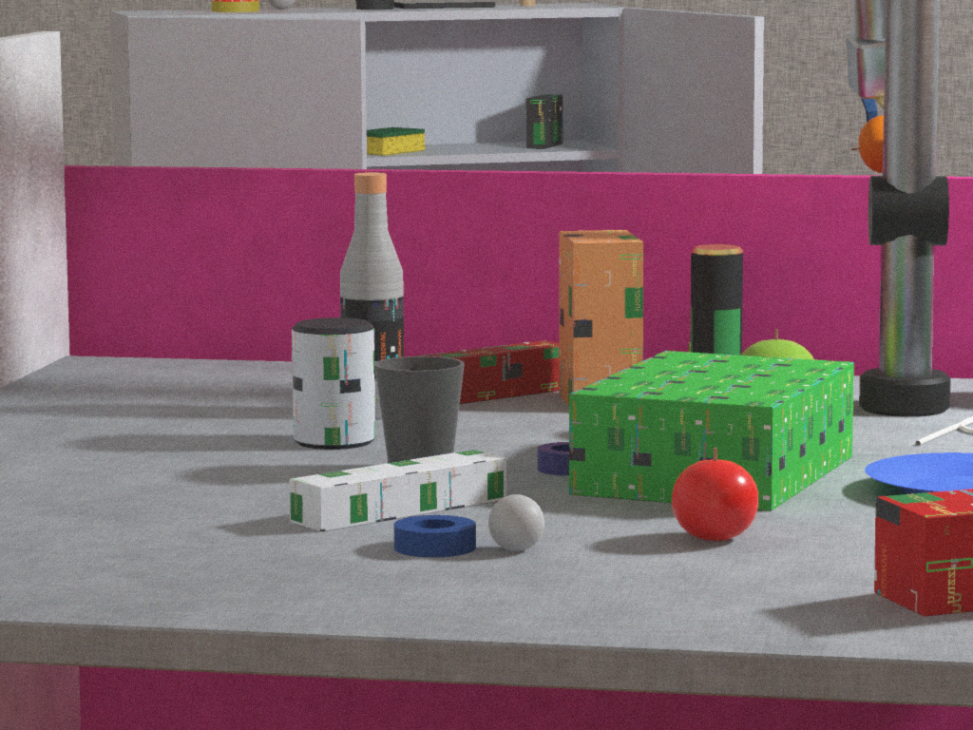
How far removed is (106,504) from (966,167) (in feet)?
10.89

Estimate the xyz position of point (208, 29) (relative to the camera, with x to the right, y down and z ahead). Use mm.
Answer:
(-380, -458, 3915)

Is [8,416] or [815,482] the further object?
[8,416]

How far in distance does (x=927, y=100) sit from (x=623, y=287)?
1.100 ft

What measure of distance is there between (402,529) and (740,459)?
0.31 meters

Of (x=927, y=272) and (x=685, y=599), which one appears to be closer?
(x=685, y=599)

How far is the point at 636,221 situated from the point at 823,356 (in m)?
0.24

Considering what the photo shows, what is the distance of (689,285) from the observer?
3017 mm

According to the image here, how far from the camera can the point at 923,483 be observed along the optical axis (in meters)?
2.40

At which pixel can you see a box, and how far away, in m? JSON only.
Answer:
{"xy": [704, 412], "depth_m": 2.320}

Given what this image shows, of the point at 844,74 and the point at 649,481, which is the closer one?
the point at 649,481

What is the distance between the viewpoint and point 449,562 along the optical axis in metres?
2.14

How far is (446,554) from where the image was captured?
85.02 inches

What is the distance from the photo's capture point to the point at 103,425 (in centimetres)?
269.8

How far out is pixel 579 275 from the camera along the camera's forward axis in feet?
8.94

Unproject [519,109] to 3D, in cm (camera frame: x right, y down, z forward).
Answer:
(5.0, -38.6, 432.8)

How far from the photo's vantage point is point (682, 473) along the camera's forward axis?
220.4 cm

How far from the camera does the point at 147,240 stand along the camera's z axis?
10.233ft
